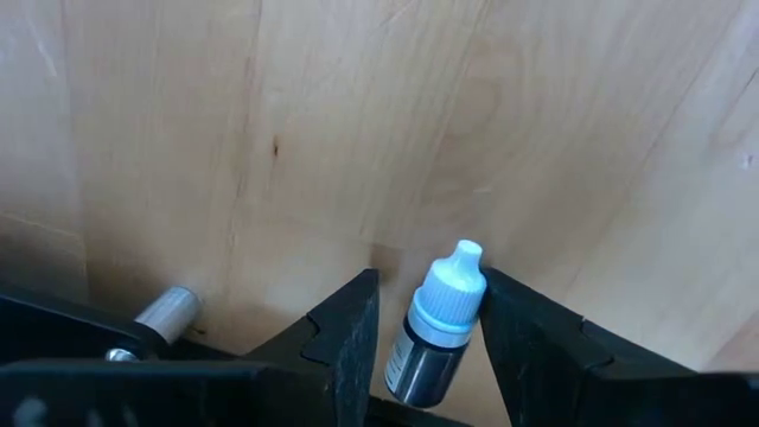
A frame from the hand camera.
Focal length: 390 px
> How far away does the white cap at (448, 294) sit from the point where this was shot? Tell me briefly.
About 9.3cm.
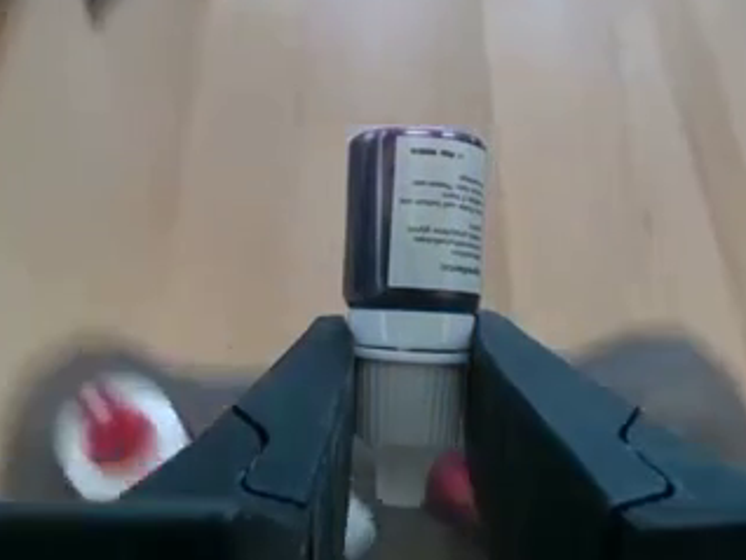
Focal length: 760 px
> How far away does the bottle at (414, 223) sit from the point where this was shot? Tell me briefly.
About 9.6cm.
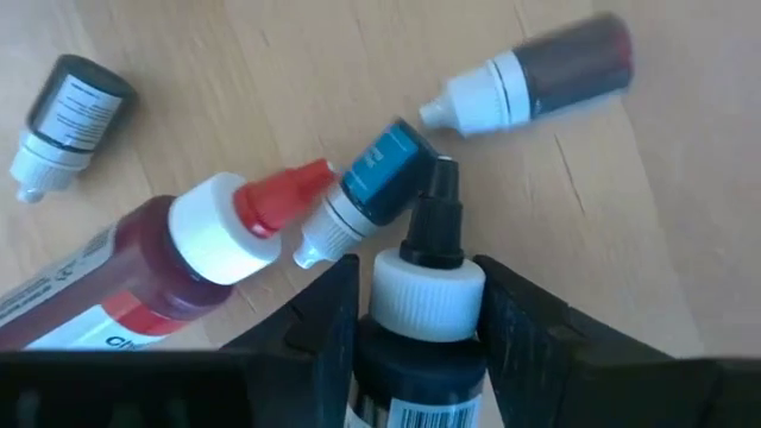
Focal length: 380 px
> How far away does the red bottle at (146, 278) sit from the point where this was shot? Tell me briefly.
About 8.3cm.
